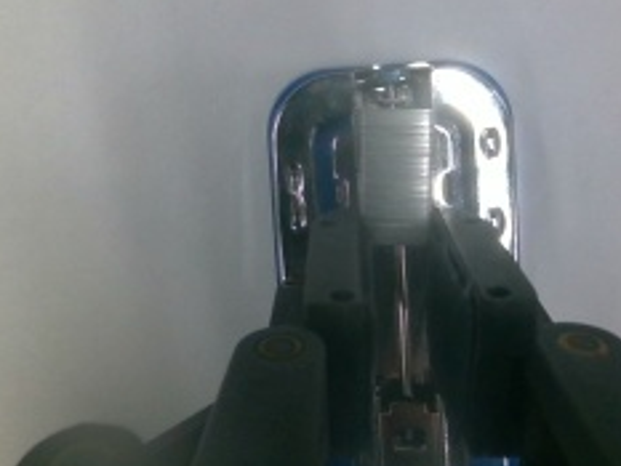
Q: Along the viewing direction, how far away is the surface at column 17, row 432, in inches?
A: I'd estimate 6.2 inches.
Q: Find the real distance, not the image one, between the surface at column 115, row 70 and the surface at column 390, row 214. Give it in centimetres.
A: roughly 9.0 centimetres
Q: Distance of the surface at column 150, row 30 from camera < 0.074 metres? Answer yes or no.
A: No.
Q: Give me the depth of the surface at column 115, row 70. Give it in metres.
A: Roughly 0.148 metres.
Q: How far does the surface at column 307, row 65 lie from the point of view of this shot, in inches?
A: Maybe 5.6 inches.
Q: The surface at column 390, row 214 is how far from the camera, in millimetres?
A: The camera is 95 millimetres from the surface at column 390, row 214.
